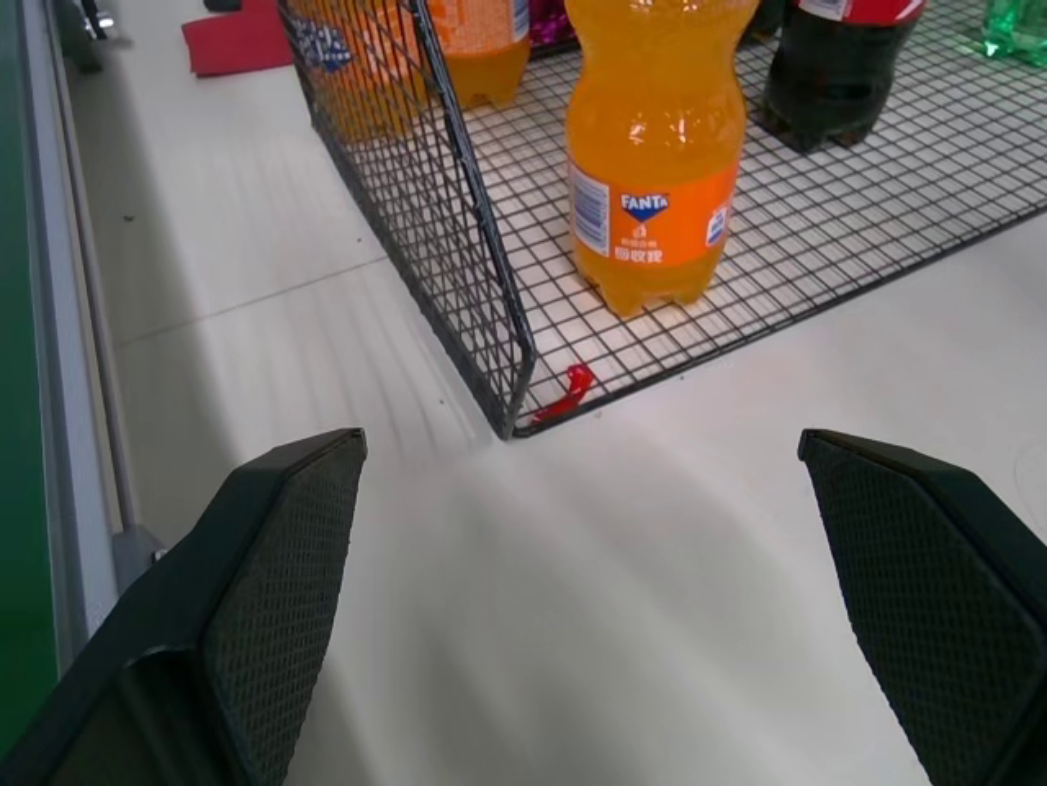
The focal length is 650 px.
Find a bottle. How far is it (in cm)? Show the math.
Location: (655, 156)
Endpoints: (568, 159), (740, 159)
Size in the image = 740 - 568 = 172 px
Actual size ≈ 5.9 cm
Distance = focal length * actual size / size in the image = 650 * 5.9 / 172 = 22.3 cm
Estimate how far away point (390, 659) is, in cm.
19.0
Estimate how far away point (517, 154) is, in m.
0.348
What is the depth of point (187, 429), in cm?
24.3
